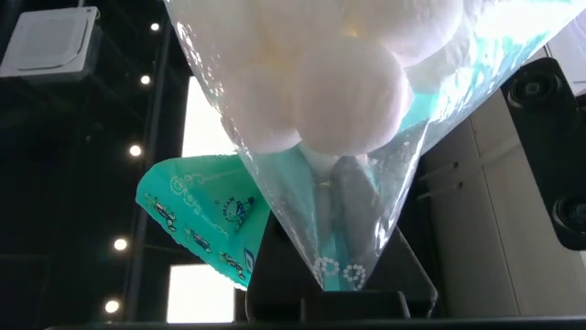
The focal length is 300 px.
[INFO] estimated 3D distance, pixel (571, 225) to pixel (538, 124): 5.3 cm.
[INFO] true distance pixel (213, 183) to pixel (204, 216): 1.2 cm.
[INFO] greater camera distance (pixel (571, 225), pixel (213, 183)): Pixel (571, 225).
[INFO] further back: pixel (531, 111) or pixel (244, 261): Pixel (531, 111).
[INFO] pixel (538, 124) z-depth: 15.9 cm.
[INFO] pixel (204, 216) depth (from camera): 10.5 cm.
[INFO] distance pixel (542, 126) to pixel (531, 111): 1.0 cm.
